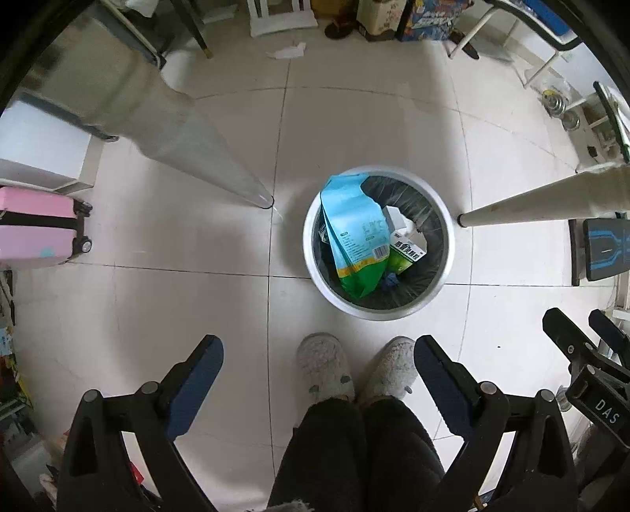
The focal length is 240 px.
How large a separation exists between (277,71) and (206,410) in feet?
2.499

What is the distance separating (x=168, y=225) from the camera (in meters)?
0.419

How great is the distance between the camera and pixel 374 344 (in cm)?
41.1

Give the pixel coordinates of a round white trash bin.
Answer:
(315,271)

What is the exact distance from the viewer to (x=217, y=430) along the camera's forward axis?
17.41 inches

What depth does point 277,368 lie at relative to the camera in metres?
0.425

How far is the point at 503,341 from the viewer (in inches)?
15.52

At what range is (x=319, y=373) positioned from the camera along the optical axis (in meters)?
0.378

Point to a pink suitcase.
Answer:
(35, 228)

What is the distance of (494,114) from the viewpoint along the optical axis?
1.175 ft

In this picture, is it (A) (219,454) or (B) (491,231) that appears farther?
(A) (219,454)

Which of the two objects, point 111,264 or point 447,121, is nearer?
point 447,121

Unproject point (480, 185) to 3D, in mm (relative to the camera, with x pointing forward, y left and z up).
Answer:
(377, -324, 161)

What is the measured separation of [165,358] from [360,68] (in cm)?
75.8

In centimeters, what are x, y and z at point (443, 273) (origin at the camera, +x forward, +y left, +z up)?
(29.0, -16.9, -0.9)

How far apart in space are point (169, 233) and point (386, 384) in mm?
507

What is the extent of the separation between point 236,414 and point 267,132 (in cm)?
58.2

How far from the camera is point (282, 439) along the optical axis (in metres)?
0.436
